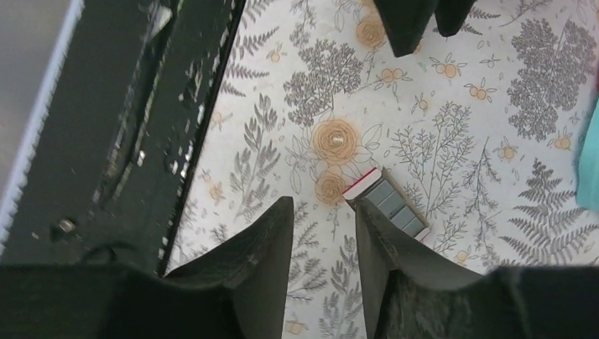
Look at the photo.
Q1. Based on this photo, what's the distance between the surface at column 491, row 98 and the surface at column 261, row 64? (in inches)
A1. Approximately 8.4 inches

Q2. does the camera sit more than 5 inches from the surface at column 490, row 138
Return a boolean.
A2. True

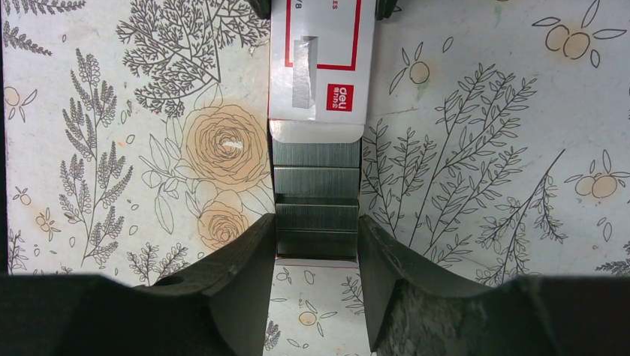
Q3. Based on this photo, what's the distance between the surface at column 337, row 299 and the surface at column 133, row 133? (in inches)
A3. Approximately 5.0 inches

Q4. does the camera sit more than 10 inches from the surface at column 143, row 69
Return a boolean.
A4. False

